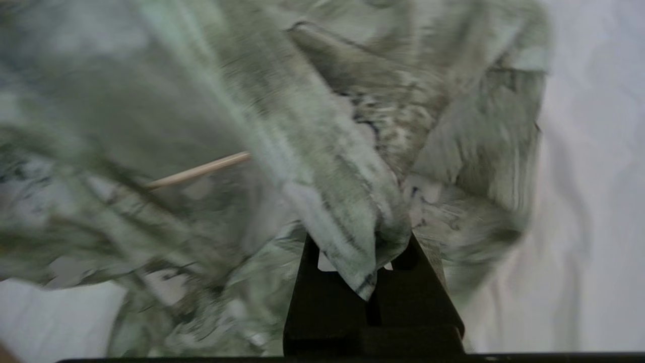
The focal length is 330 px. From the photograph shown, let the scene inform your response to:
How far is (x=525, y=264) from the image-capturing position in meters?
0.34

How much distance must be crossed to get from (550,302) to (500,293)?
0.149 ft

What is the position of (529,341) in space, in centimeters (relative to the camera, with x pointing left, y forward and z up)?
(-20.6, 32.0, -15.8)

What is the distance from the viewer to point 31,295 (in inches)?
18.98

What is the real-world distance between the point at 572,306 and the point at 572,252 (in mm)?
52

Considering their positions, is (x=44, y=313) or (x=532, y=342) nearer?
(x=532, y=342)

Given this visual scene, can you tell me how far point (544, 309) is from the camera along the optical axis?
12.67 inches

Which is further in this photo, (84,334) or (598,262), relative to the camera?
(84,334)

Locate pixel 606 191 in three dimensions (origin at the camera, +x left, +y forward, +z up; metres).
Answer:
(-0.289, 0.327, -0.009)

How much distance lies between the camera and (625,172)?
0.33 metres

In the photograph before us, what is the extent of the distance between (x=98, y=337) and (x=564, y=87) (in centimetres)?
66.4

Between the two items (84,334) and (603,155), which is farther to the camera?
(84,334)

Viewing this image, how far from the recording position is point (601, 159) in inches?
13.13

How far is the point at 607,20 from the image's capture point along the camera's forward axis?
1.179 feet

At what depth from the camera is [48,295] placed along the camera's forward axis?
476mm

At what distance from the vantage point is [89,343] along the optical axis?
443 millimetres

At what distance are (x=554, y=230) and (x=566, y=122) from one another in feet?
0.39

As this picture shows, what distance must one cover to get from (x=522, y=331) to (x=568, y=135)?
21.1 cm

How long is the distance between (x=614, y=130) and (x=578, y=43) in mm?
107

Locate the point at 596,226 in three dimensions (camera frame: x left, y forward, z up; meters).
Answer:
(-0.276, 0.323, -0.043)

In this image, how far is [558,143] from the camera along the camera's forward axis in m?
0.35
